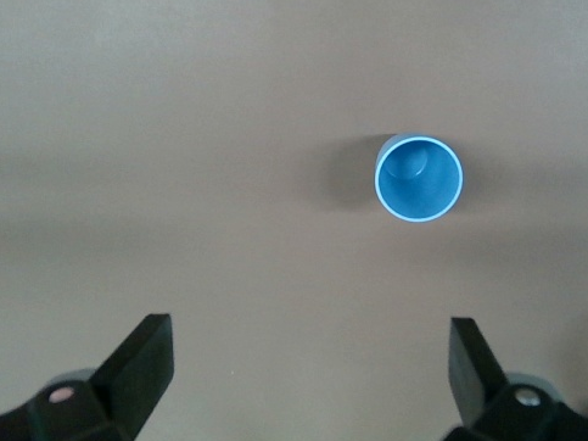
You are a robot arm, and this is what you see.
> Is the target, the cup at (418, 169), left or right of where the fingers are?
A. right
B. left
A. right
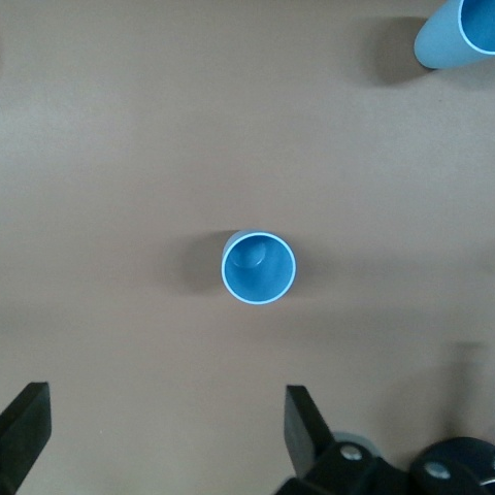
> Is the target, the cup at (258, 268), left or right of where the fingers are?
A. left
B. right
B. right
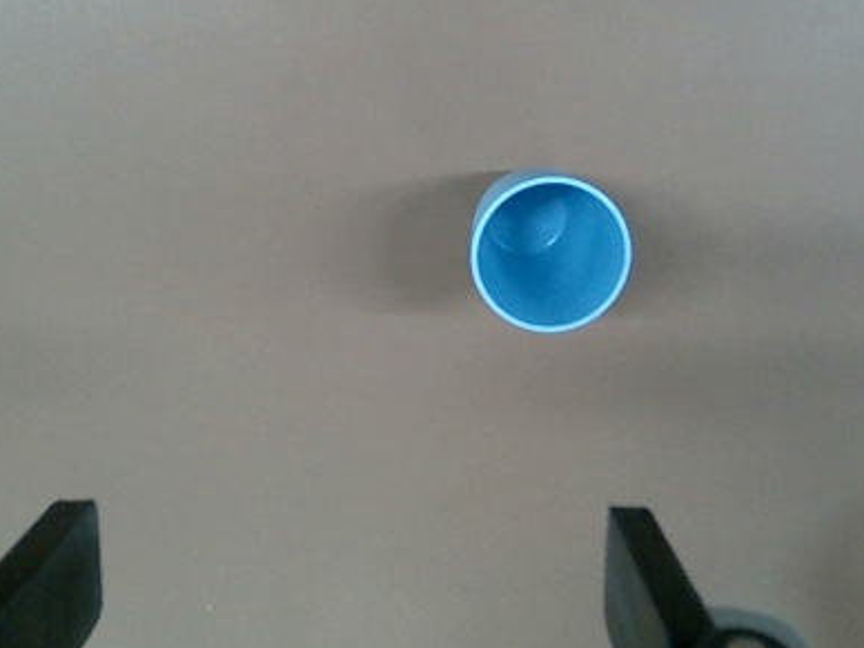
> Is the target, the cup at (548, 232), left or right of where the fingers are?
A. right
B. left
A. right
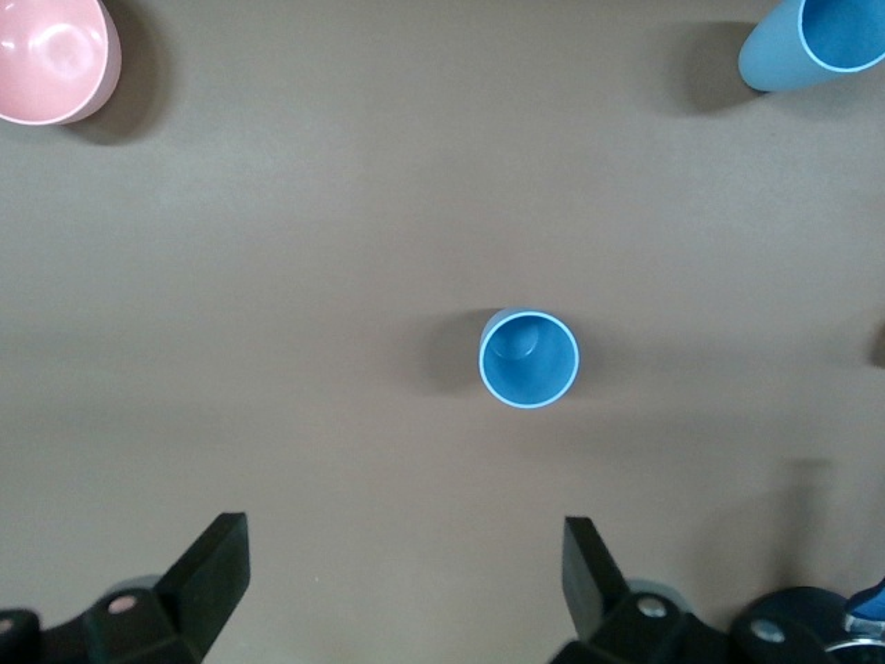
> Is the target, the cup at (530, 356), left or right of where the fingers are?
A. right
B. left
A. right
